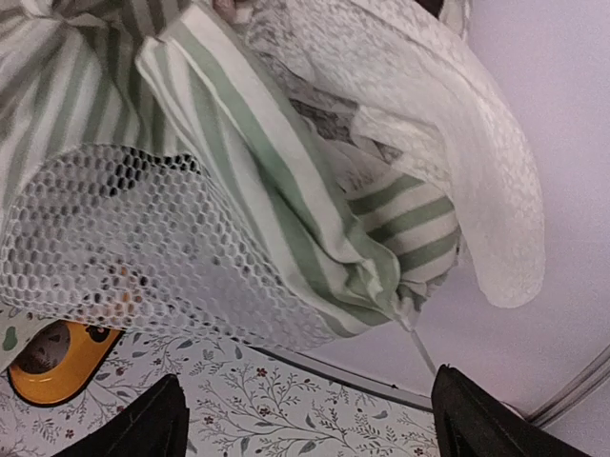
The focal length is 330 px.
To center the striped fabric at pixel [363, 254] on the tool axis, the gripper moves 2 cm to the right and 3 cm up.
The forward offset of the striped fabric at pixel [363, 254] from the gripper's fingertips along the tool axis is 4 cm.
